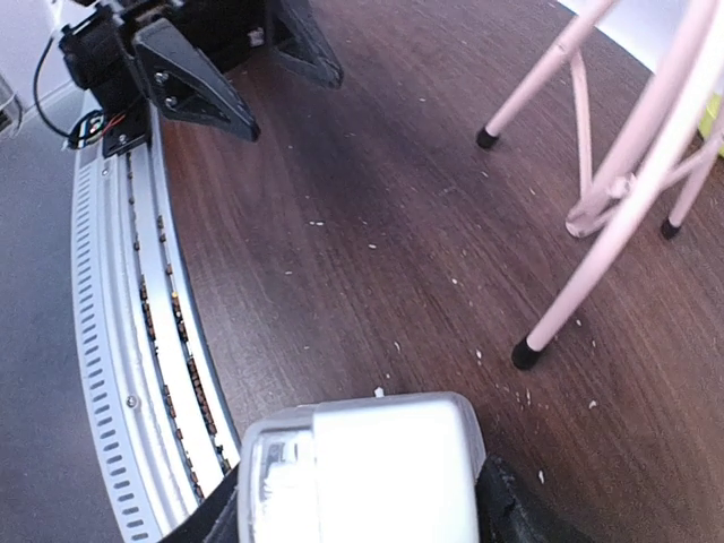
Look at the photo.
(1) Can you tell how far point 153,224 is from the camera?
Solution: Around 34 centimeters
(2) Point 410,260 — depth?
Solution: Around 31 centimeters
(3) Can you see whether point 496,272 or point 146,121 is farther from the camera?
Solution: Point 146,121
